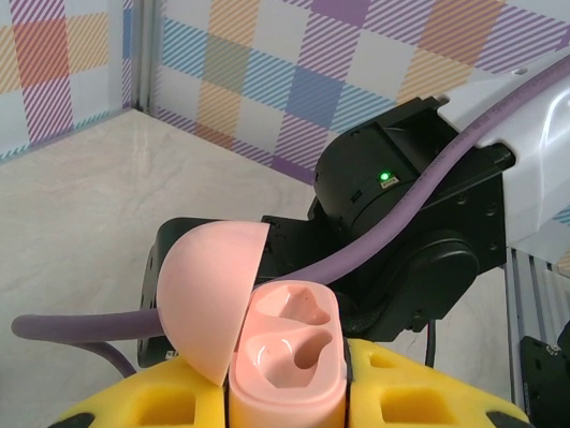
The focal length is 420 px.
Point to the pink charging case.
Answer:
[282,380]

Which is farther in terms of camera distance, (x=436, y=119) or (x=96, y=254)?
(x=96, y=254)

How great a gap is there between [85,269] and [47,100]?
333mm

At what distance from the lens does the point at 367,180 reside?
0.572ft

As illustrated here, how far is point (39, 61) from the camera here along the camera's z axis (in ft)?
1.99

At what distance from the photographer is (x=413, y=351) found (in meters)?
0.48

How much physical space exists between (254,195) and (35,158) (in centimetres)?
32.3

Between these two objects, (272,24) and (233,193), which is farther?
(272,24)

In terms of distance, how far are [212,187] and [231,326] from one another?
0.60m

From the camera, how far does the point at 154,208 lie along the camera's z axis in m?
0.58

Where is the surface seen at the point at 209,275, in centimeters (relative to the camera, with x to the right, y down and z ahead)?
(-1.2, 1.0, 7.0)

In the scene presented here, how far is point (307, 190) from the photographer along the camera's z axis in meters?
0.71

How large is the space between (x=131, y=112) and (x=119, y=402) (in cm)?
79.5

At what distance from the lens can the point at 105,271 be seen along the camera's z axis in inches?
18.59

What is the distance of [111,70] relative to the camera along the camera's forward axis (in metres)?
0.75

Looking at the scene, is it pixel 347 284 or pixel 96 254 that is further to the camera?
pixel 96 254

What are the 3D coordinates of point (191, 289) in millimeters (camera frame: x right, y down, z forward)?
(-15, 12, 69)

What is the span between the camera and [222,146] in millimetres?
848
